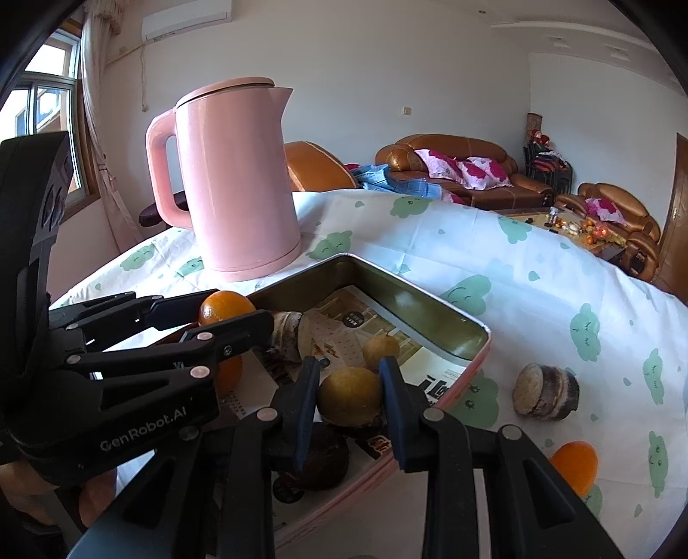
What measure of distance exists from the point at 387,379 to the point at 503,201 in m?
2.63

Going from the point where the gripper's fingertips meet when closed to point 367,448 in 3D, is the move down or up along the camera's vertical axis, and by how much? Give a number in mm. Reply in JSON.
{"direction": "down", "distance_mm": 53}

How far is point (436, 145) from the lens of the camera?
2.29 meters

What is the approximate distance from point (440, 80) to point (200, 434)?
3415mm

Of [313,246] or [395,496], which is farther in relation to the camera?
[313,246]

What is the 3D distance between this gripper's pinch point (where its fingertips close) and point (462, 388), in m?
0.07

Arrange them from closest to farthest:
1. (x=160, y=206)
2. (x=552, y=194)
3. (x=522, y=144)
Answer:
(x=160, y=206) → (x=552, y=194) → (x=522, y=144)

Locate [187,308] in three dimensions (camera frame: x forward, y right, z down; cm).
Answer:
(14.3, -10.0, 0.8)

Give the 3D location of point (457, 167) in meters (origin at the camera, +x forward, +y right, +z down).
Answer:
(2.090, 1.023, -1.196)

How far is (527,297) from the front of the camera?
23.3 cm

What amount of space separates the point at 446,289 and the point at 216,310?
220 millimetres

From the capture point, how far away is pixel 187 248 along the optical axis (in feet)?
1.21

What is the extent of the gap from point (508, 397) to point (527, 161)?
424.2 cm

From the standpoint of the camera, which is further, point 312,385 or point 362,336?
point 362,336

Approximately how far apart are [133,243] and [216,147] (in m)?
2.21

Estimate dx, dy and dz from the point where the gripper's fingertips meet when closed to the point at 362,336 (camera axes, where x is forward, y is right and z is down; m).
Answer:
(0.087, 0.011, -0.003)

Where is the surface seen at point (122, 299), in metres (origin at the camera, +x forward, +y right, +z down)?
(0.123, -0.144, 0.002)

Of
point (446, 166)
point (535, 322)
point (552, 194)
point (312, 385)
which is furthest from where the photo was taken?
point (552, 194)

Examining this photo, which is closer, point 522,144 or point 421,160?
point 421,160

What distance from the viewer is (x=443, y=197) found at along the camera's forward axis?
1.37m

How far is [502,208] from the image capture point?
209.7 centimetres

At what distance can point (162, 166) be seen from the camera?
0.25 m

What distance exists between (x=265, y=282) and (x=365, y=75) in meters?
2.68

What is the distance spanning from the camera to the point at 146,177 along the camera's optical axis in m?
1.58

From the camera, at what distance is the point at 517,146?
2915 millimetres

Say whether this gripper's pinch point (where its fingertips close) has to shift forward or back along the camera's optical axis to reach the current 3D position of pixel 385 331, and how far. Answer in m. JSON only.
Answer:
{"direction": "forward", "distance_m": 0.089}

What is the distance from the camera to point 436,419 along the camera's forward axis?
75 millimetres
